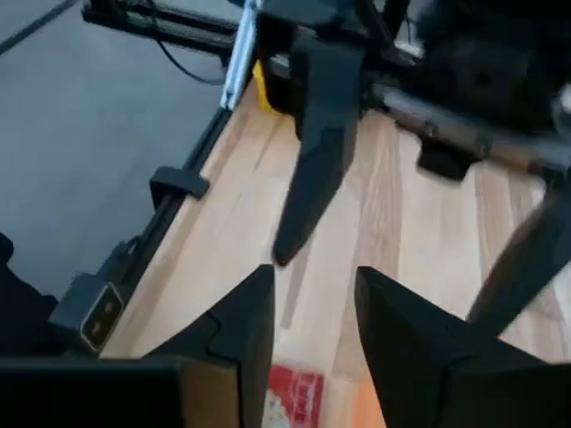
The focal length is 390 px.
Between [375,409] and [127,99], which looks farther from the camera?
[127,99]

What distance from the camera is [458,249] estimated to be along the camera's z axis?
0.42m

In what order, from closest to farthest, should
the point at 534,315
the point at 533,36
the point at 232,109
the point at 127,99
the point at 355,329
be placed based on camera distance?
the point at 533,36 → the point at 355,329 → the point at 534,315 → the point at 232,109 → the point at 127,99

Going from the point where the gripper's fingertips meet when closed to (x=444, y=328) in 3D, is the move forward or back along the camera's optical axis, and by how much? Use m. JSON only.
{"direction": "back", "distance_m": 0.041}

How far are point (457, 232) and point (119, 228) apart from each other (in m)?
1.23

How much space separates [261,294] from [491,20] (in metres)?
0.13

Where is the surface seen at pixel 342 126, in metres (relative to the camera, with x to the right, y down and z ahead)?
(0.020, -0.031, 0.135)

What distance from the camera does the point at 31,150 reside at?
5.038 feet

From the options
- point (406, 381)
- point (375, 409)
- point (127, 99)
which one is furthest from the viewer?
point (127, 99)

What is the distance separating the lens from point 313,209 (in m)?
0.13

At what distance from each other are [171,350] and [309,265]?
32.7 centimetres

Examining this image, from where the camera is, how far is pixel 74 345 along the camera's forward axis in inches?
11.12

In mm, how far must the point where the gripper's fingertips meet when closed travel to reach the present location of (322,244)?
294

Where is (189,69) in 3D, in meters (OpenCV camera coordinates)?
(-0.502, -0.757, 2.009)

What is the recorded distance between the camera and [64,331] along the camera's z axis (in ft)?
0.87

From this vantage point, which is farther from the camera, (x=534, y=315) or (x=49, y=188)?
(x=49, y=188)

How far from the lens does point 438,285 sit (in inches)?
15.36

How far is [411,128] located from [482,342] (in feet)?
0.37

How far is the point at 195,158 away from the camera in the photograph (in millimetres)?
450

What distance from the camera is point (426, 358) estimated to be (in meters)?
0.06

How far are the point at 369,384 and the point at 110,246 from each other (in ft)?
3.98

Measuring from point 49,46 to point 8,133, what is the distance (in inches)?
26.58

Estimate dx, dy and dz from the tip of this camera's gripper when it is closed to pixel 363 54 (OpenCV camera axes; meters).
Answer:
(0.019, -0.076, 0.027)

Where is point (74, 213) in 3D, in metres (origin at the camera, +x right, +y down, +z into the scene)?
(-0.771, -0.002, 1.385)

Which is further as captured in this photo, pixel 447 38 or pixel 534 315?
pixel 534 315

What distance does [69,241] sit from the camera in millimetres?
1312

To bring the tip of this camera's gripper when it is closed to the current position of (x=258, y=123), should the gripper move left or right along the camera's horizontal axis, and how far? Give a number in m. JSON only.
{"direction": "left", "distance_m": 0.044}
